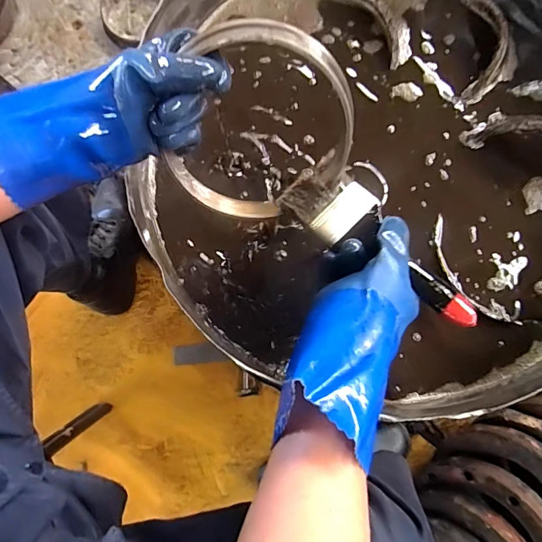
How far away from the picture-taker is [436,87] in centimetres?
51.6

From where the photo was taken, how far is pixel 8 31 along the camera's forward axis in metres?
0.873

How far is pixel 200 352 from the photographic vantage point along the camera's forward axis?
782mm

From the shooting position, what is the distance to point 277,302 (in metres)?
0.478

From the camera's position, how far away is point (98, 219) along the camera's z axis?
2.407 feet

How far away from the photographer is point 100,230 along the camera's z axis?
72.0cm

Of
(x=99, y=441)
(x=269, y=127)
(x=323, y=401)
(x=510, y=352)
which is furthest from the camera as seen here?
(x=99, y=441)

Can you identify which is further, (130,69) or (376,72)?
(376,72)

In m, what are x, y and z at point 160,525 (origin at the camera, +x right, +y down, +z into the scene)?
(-0.104, 0.241, 0.405)

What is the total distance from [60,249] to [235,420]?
44.0cm

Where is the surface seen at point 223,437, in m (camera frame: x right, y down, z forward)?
(-0.086, 0.297, 0.762)

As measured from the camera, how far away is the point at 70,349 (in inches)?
31.11

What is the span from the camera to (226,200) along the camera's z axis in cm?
43.1

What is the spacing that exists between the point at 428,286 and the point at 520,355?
0.168 metres

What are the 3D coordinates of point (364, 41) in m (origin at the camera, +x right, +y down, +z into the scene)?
(0.119, -0.291, 0.540)

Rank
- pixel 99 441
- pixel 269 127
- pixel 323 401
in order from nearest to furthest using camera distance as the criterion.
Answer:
pixel 323 401
pixel 269 127
pixel 99 441

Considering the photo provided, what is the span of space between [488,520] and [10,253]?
696mm

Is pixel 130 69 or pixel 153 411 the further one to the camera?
pixel 153 411

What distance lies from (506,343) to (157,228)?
40.6 cm

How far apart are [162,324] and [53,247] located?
0.351 meters

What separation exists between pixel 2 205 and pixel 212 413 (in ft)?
1.800

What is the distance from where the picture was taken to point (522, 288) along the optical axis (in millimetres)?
477

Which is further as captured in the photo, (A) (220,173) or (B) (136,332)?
(B) (136,332)
